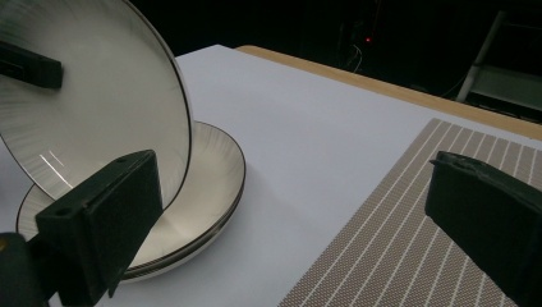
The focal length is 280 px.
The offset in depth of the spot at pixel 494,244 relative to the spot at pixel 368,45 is -1.74 m.
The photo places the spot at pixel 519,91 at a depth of 1.30 m.
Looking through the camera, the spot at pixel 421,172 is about 0.29 m away.
